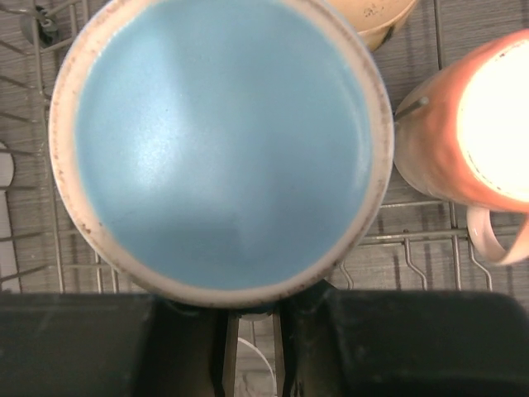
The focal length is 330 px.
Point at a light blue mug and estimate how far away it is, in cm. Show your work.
Location: (221, 128)
Edges: (50, 153), (392, 153)
Size in pixels = 392 − 50 = 342 px
Actual size ≈ 7.4 cm
Depth = focal length × actual size / size in pixels = 330 × 7.4 / 342 = 7.1 cm
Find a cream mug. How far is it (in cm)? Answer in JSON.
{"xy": [461, 141], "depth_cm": 14.4}
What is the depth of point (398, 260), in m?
0.271
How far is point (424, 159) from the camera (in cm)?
17.3
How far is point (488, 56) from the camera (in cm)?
14.0
